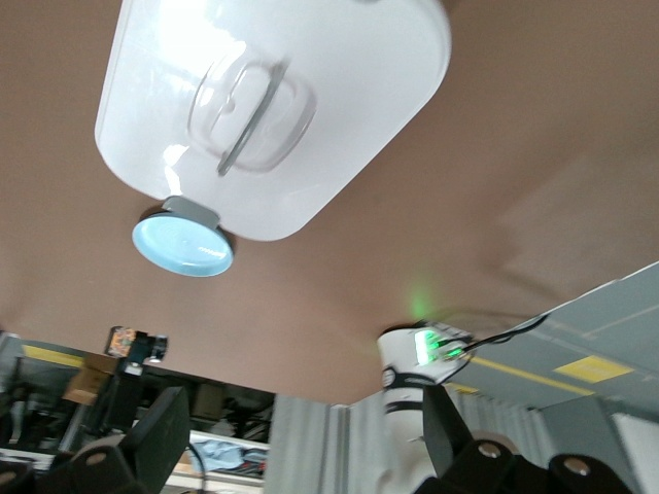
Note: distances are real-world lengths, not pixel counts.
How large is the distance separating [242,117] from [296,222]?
0.15 meters

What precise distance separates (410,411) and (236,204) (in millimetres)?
618

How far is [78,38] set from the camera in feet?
1.55

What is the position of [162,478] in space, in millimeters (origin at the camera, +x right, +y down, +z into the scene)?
(-54, 73, 125)

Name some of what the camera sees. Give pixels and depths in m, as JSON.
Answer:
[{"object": "box", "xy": [278, 113], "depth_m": 0.362}, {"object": "blue plate", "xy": [182, 244], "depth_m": 0.785}]

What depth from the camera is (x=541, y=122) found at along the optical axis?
1.703 feet

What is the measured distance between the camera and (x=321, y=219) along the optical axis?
27.69 inches

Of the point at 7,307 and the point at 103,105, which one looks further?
the point at 7,307

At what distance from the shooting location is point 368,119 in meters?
0.36

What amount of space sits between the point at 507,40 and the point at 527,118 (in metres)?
0.11

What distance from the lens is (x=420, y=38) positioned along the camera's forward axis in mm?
302

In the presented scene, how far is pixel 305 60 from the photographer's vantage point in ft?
1.05

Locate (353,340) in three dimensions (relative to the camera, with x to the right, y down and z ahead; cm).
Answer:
(5.9, 24.9, 108.3)

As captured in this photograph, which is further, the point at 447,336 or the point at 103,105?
the point at 447,336

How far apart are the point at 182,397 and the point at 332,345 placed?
1.00 metres

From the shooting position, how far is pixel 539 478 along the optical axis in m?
0.10

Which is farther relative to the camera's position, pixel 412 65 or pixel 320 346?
pixel 320 346

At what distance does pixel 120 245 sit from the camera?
2.657ft
